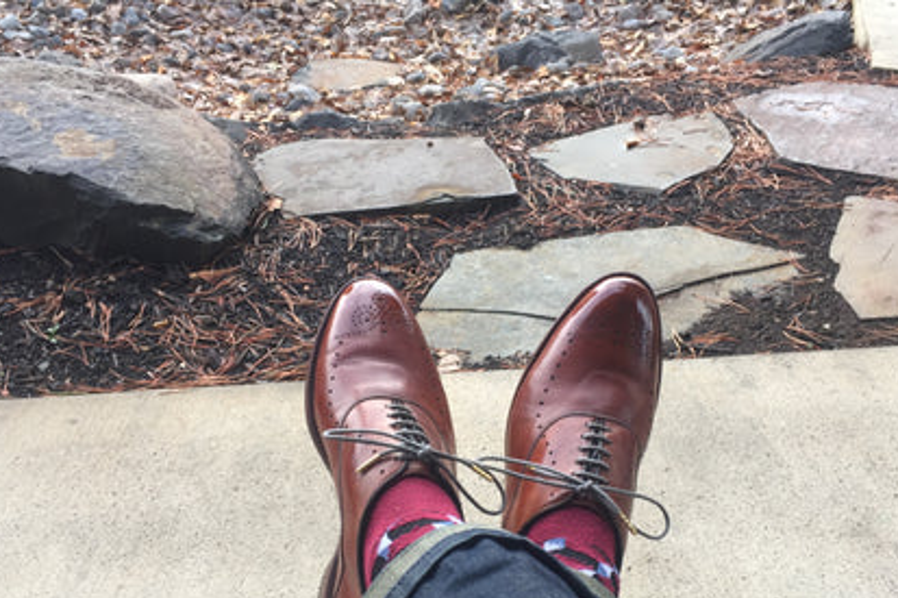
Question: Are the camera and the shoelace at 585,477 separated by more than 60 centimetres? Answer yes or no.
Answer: Yes

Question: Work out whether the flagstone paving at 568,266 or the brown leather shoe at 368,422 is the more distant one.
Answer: The flagstone paving

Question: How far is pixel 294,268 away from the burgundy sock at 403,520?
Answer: 56.4 centimetres

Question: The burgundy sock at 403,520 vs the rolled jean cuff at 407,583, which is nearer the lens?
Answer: The rolled jean cuff

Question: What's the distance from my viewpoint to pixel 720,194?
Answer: 145.2 centimetres

